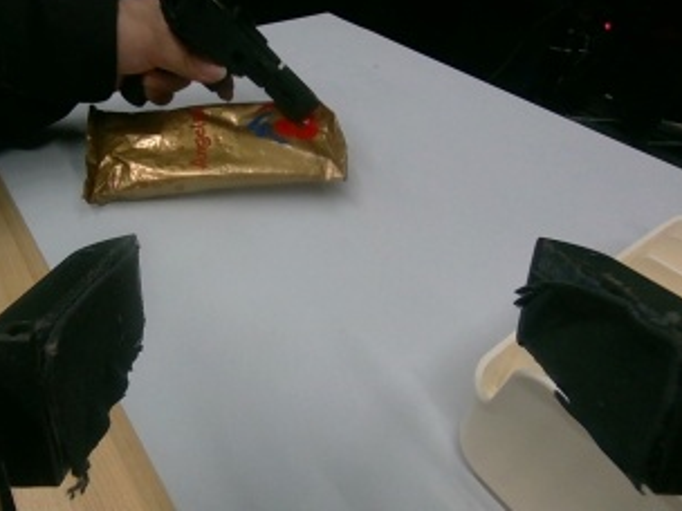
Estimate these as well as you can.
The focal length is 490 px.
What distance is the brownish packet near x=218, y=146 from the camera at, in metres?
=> 0.362 metres
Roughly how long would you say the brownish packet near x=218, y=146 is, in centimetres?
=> 19.4 centimetres
